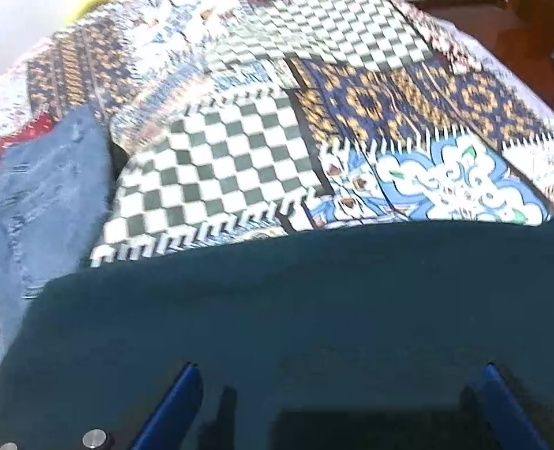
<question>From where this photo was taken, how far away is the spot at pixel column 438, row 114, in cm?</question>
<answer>From the viewpoint of this photo, the spot at pixel column 438, row 114 is 31.8 cm away.</answer>
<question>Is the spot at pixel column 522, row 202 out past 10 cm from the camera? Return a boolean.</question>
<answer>true</answer>
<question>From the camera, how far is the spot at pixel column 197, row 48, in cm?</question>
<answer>From where the picture was taken, the spot at pixel column 197, row 48 is about 44.5 cm away.</answer>
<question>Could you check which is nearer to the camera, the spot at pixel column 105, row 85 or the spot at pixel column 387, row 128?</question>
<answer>Checking the spot at pixel column 105, row 85 against the spot at pixel column 387, row 128, the one with less depth is the spot at pixel column 387, row 128.</answer>
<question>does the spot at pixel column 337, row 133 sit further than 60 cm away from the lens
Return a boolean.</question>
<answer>false</answer>
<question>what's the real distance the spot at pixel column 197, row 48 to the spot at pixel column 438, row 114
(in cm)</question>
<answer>The estimated distance from the spot at pixel column 438, row 114 to the spot at pixel column 197, row 48 is 33.1 cm.</answer>
